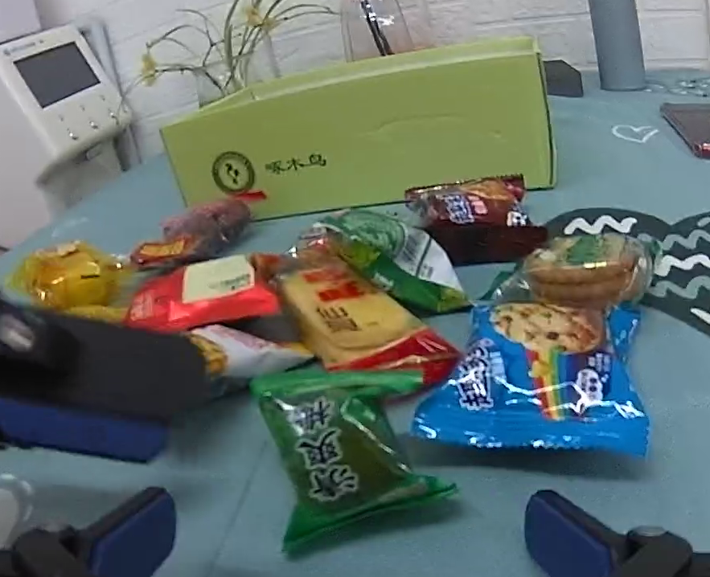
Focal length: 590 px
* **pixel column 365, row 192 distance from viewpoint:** 42.2 cm
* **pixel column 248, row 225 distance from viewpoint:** 45.4 cm
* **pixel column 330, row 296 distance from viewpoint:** 25.7 cm
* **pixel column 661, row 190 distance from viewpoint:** 34.5 cm
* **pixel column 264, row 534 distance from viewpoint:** 17.5 cm
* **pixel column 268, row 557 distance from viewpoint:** 16.7 cm
